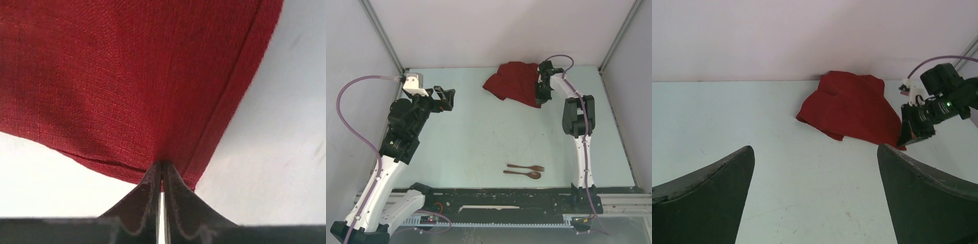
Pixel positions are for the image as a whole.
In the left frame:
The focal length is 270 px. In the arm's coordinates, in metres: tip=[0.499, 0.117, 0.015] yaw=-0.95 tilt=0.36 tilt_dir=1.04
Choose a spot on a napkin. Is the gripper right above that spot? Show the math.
Napkin: pixel (84, 69)
Where the gripper would land: (162, 165)
Offset right in the picture ≈ -0.038 m
Offset up in the picture ≈ 0.053 m
Picture right, in the arm's axes = (cos(yaw), sin(yaw)) = (cos(-0.95), sin(-0.95)) = (0.582, -0.813)
Picture up, in the arm's axes = (-sin(yaw), cos(yaw)) = (0.813, 0.582)
Move = offset right * picture right + offset up * picture up = -0.038 * (0.582, -0.813) + 0.053 * (0.813, 0.582) = (0.021, 0.062) m
Goal = tip + move = (0.499, 0.117) + (0.021, 0.062) = (0.520, 0.179) m
Length of the move = sqrt(0.021^2 + 0.062^2) = 0.065 m
Lined up (within 0.02 m)? 0.065 >= 0.02, so no
